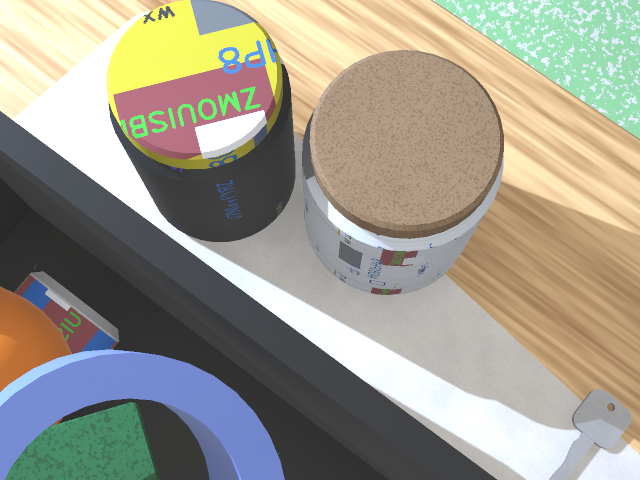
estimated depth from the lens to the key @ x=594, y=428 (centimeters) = 44
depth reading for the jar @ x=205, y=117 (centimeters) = 36
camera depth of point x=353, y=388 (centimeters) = 28
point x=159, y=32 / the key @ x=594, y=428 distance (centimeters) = 28
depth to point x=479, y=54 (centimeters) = 50
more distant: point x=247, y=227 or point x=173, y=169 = point x=247, y=227
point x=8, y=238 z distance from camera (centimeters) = 47
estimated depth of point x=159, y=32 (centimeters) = 37
